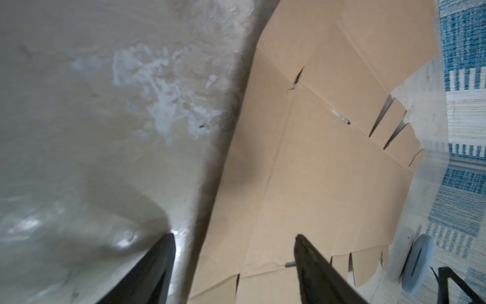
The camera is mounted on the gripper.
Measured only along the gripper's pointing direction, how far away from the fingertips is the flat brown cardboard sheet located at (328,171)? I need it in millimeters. about 86 mm
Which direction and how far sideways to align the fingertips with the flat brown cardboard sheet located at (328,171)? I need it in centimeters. right 10.2 cm
